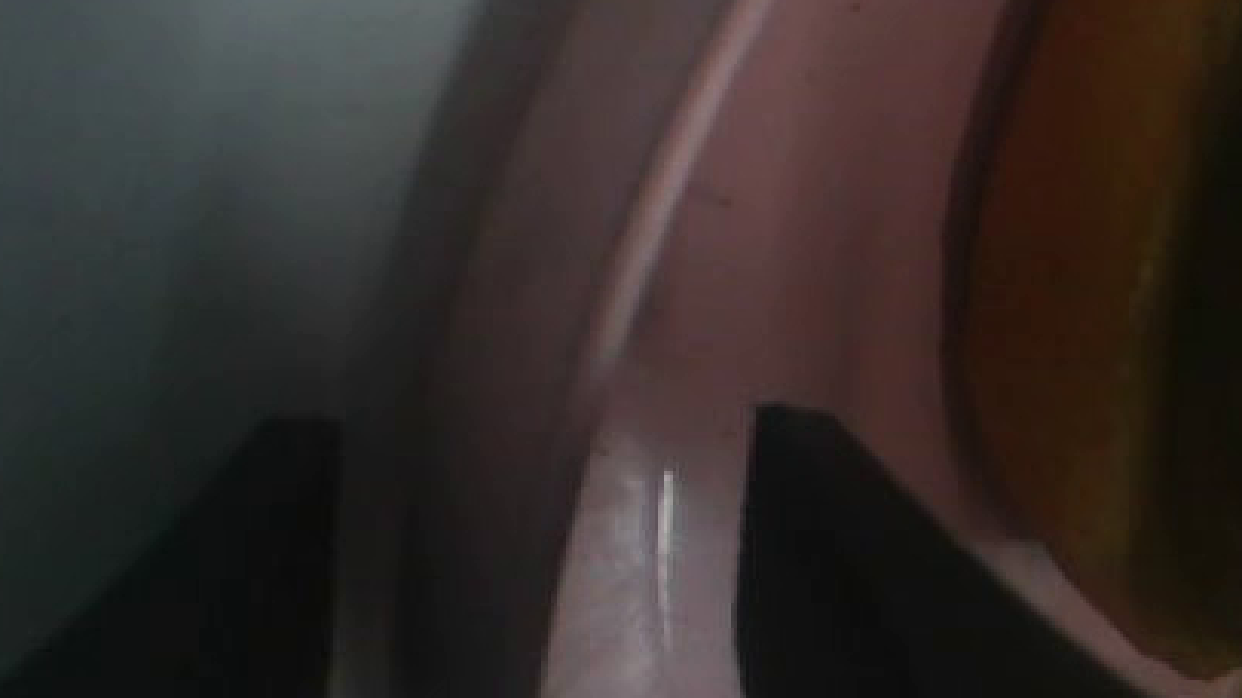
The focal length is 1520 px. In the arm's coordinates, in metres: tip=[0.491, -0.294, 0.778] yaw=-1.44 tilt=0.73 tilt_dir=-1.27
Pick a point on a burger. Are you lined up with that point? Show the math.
Burger: pixel (1215, 341)
Where the gripper would land if lowered vertically: (425, 459)
Gap right in the picture ~ 0.071 m
Gap up in the picture ~ 0.003 m
Picture right, in the arm's axes = (cos(yaw), sin(yaw)) = (cos(-1.44), sin(-1.44)) = (0.130, -0.991)
Picture up, in the arm's axes = (-sin(yaw), cos(yaw)) = (0.991, 0.130)
Move = gap right * picture right + gap up * picture up = 0.071 * (0.130, -0.991) + 0.003 * (0.991, 0.130) = (0.012, -0.070) m
Target = tip + move = (0.491, -0.294) + (0.012, -0.070) = (0.503, -0.364) m
Distance to move = sqrt(0.012**2 + (-0.070)**2) = 0.071 m
Lined up (within 0.02 m)? 0.071 >= 0.02, so no
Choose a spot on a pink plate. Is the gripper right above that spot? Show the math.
Pink plate: pixel (787, 65)
Where the gripper would land if lowered vertically: (425, 459)
Gap right in the picture ~ 0.041 m
Gap up in the picture ~ 0.029 m
Picture right, in the arm's axes = (cos(yaw), sin(yaw)) = (cos(-1.44), sin(-1.44)) = (0.130, -0.991)
Picture up, in the arm's axes = (-sin(yaw), cos(yaw)) = (0.991, 0.130)
Move = gap right * picture right + gap up * picture up = 0.041 * (0.130, -0.991) + 0.029 * (0.991, 0.130) = (0.034, -0.037) m
Target = tip + move = (0.491, -0.294) + (0.034, -0.037) = (0.525, -0.331) m
Distance to move = sqrt(0.034**2 + (-0.037)**2) = 0.050 m
Lined up (within 0.02 m)? 0.050 >= 0.02, so no
